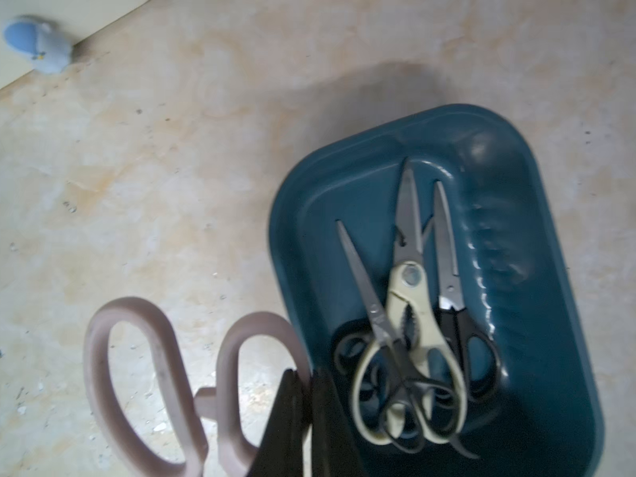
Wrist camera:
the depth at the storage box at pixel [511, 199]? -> ~185 mm
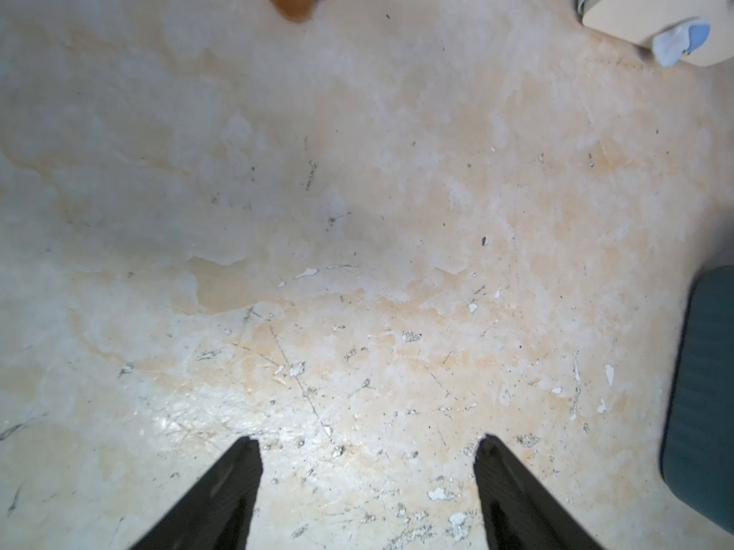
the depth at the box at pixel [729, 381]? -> ~252 mm
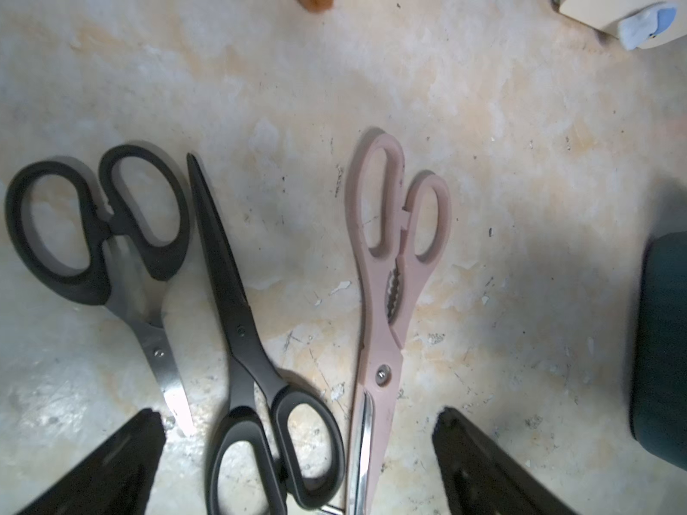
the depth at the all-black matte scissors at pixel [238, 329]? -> ~125 mm
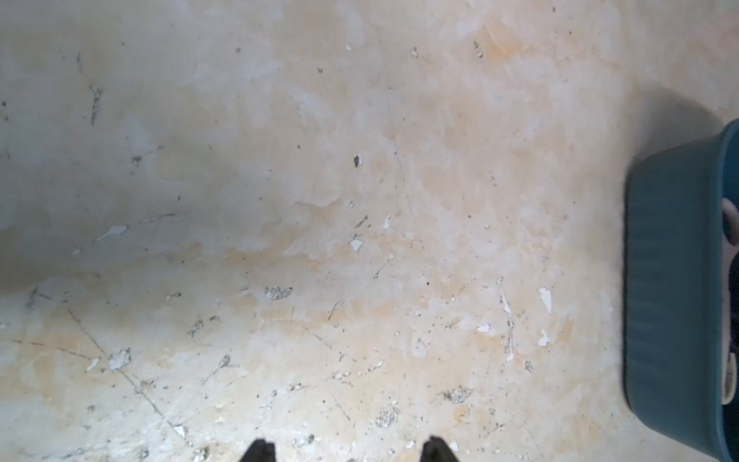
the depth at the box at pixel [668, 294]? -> ~266 mm
